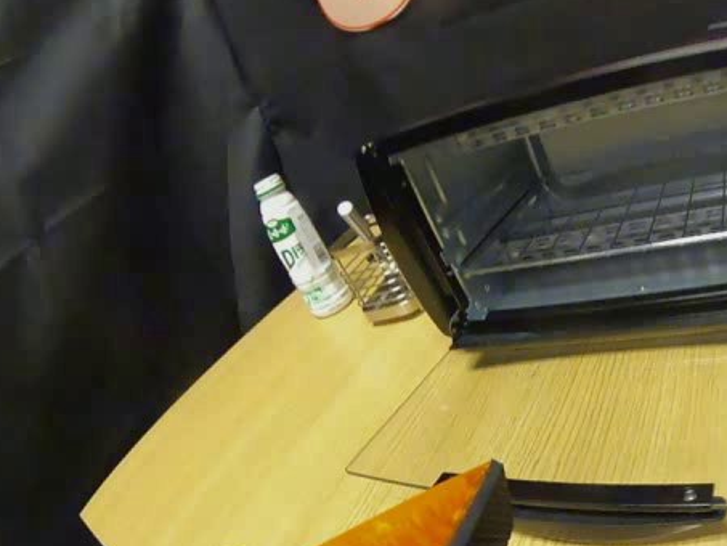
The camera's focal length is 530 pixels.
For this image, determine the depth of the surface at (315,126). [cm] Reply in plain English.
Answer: The depth is 98.2 centimetres.
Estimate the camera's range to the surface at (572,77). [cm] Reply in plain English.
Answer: It's about 25.3 centimetres away.
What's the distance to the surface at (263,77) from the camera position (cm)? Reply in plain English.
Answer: 100.2 centimetres or so.
